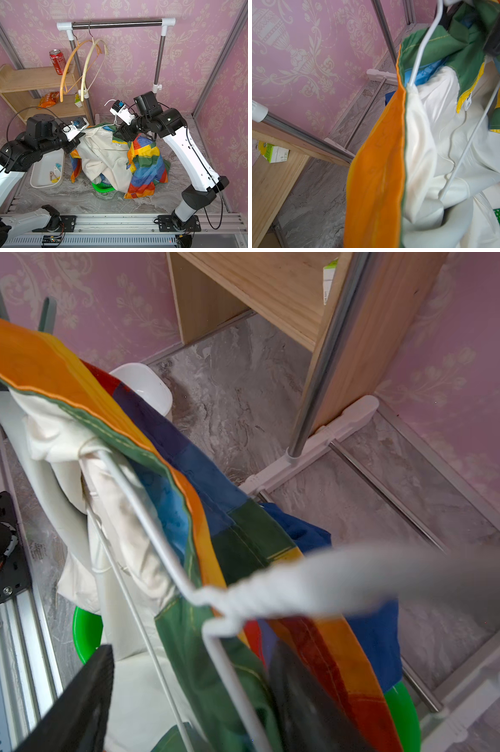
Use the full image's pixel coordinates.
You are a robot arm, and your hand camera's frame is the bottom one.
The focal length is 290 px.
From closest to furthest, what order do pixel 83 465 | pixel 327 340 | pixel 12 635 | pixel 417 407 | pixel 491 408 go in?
pixel 83 465 < pixel 327 340 < pixel 12 635 < pixel 491 408 < pixel 417 407

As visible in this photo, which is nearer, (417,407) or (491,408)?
(491,408)

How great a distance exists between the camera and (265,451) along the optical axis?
0.57 meters

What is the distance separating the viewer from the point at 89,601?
0.875 feet

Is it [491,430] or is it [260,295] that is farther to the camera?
[491,430]

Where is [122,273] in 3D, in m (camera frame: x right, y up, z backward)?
(-0.257, 0.430, -0.528)

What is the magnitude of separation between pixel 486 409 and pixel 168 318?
63.4 centimetres

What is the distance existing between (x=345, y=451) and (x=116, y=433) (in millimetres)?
496

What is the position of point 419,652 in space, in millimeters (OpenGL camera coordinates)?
(229, -196, -469)

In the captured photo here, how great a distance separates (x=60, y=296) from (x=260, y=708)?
2.271 feet

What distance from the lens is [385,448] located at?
0.60 metres

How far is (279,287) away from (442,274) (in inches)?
8.99

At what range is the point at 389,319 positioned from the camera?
1.446 ft

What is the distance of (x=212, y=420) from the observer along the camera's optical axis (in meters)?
0.59

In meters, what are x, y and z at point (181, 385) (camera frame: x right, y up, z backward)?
(-0.157, 0.244, -0.622)

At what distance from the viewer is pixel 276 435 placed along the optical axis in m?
0.59

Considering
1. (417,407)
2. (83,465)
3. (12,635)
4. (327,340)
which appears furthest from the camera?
(417,407)

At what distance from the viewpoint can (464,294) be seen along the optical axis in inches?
18.28

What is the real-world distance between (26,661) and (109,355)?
0.62m

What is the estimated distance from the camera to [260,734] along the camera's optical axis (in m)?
0.08

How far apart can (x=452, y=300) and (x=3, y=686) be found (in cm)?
85.9

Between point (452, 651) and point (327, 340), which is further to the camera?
point (452, 651)

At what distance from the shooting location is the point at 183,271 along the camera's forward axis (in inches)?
22.17
